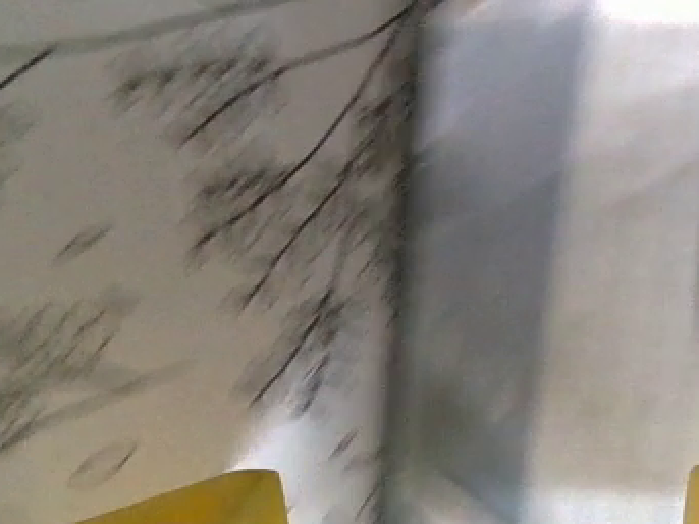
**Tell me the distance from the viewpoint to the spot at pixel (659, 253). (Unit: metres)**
0.126

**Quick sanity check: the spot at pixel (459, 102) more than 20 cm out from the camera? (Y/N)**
N.

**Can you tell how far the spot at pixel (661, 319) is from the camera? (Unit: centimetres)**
12.9

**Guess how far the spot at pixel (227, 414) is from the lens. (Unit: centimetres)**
10.6

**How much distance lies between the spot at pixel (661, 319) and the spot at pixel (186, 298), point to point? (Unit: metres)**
0.078

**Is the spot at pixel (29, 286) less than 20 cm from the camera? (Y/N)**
Y.

